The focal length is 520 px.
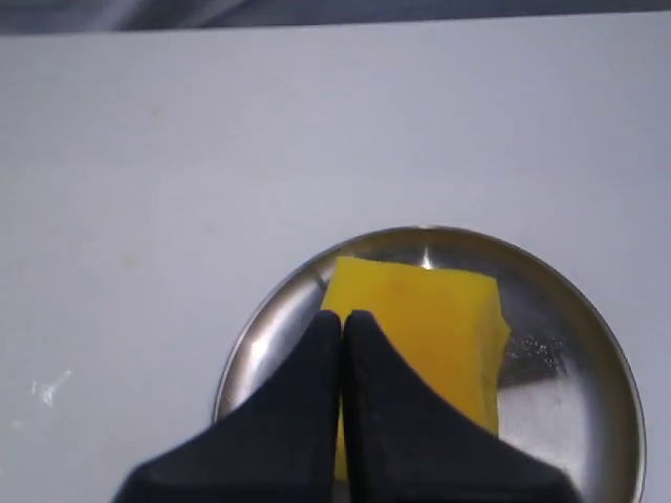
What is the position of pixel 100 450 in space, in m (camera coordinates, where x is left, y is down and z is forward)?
(0.166, 0.156, 0.370)

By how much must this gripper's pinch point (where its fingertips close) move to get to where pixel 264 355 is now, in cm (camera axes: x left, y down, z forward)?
(5.2, 5.8, 25.8)

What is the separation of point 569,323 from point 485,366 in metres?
0.084

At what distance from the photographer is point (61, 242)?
0.516 meters

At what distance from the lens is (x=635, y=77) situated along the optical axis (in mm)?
453

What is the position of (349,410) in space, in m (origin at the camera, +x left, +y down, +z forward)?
(-0.003, 0.034, 0.098)

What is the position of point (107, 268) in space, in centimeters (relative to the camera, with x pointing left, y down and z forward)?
(20.8, 3.5, 47.8)

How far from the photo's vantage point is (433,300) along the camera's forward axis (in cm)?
30.2

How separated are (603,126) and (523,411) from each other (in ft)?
0.825

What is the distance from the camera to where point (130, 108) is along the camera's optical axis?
0.633 meters

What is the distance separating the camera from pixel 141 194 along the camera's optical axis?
0.530m

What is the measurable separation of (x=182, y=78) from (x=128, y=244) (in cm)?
25.5

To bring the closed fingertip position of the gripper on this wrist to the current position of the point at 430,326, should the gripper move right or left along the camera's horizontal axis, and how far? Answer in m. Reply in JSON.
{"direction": "right", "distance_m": 0.053}

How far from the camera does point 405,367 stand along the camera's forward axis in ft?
0.296

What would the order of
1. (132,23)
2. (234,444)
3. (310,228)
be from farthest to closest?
(132,23) > (310,228) > (234,444)

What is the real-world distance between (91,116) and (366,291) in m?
0.486

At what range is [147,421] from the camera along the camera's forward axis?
37.4 centimetres

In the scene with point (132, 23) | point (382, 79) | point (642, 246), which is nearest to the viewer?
point (642, 246)

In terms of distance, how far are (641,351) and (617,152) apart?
0.169 metres

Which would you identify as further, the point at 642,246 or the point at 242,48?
the point at 242,48

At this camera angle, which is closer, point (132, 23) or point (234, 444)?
point (234, 444)

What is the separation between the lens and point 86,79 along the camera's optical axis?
0.697m

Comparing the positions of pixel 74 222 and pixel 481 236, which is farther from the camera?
pixel 74 222

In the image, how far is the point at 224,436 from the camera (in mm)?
65

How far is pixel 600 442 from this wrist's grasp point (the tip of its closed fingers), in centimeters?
24.2

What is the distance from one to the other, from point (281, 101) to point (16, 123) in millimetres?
369

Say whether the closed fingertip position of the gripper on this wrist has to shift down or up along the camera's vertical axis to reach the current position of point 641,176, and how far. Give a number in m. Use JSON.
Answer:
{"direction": "up", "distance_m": 0.074}
